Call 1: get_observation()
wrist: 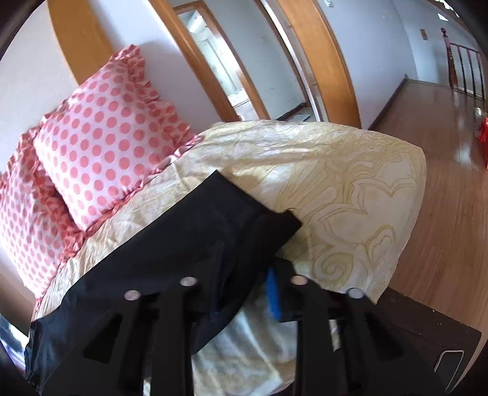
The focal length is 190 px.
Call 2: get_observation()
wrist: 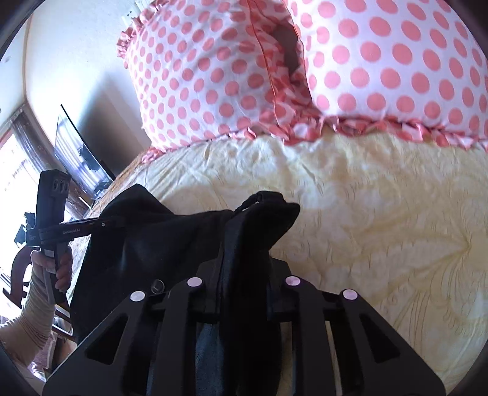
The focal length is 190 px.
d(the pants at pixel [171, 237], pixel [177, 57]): 0.363 metres
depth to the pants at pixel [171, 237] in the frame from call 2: 0.179 metres
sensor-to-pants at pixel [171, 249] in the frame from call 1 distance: 0.173 metres
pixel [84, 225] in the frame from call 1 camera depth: 0.375 metres
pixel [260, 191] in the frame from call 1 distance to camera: 0.185 metres
